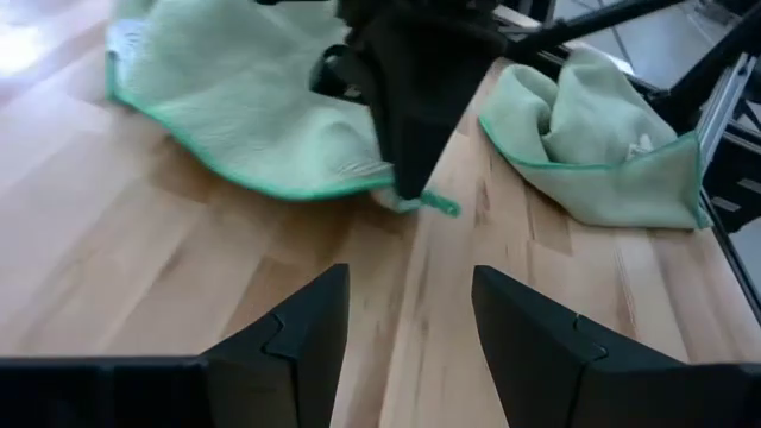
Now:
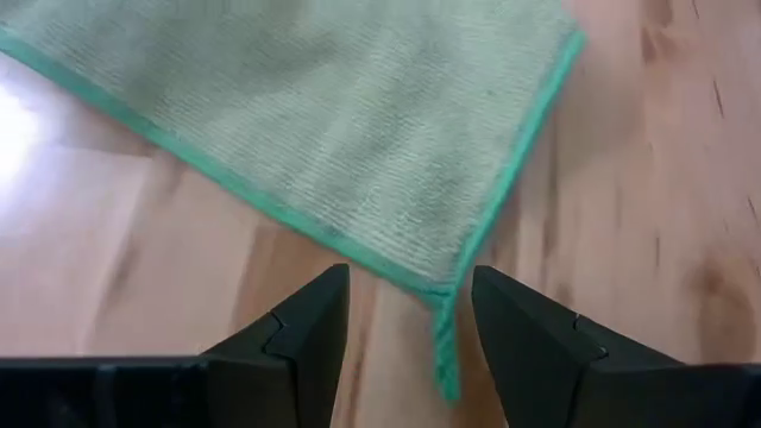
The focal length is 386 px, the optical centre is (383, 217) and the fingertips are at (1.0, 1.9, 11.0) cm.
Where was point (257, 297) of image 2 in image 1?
[252, 307]
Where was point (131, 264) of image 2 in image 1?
[177, 261]
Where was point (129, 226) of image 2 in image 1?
[179, 243]
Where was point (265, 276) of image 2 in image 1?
[261, 292]
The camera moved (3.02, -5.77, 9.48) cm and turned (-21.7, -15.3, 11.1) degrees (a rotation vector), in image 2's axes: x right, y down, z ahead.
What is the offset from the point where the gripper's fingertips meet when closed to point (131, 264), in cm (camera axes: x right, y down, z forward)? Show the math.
Same point in image 1: (177, 261)
Lens distortion: small
Without the rotation = (177, 261) rotated by (21.7, 15.3, -11.1) degrees = (291, 142)
Disparity in x = 291 - 131 = 160 px
Pixels from centre = 291 - 383 = -92 px
Depth = (focal length * move right - pixels from centre * move ahead) / disparity = (386 * 3.02 - (-92) * 9.48) / 160 = (1165.72 - (-872.16)) / 160 = 2037.88 / 160 = 12.7 cm
Right of the camera = (x - centre x) * depth / focal length = (131 - 383) * 12.7 / 386 = -8.3 cm
Down from the camera = (y - centre y) * depth / focal length = (264 - 217) * 12.7 / 386 = 1.5 cm
Offset = (right, down, depth) - fingertips = (-8.3, 1.5, 12.7) - (1.0, 1.9, 11.0) = (-9.3, -0.4, 1.7) cm
If I closed now, would that point be between the fingertips? no
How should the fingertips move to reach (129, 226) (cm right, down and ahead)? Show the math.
Same point in image 1: (179, 243)
Lens distortion: small
Without the rotation = (179, 243) rotated by (21.7, 15.3, -11.1) degrees = (288, 125)
Disparity in x = 288 - 129 = 159 px
Pixels from centre = 288 - 383 = -95 px
Depth = (focal length * move right - pixels from centre * move ahead) / disparity = (386 * 3.02 - (-95) * 9.48) / 159 = (1165.72 - (-900.6)) / 159 = 2066.32 / 159 = 13.0 cm
Right of the camera = (x - centre x) * depth / focal length = (129 - 383) * 13.0 / 386 = -8.6 cm
Down from the camera = (y - centre y) * depth / focal length = (226 - 217) * 13.0 / 386 = 0.3 cm
Offset = (right, down, depth) - fingertips = (-8.6, 0.3, 13.0) - (1.0, 1.9, 11.0) = (-9.6, -1.6, 2.0) cm
If I closed now, would that point be between the fingertips? no
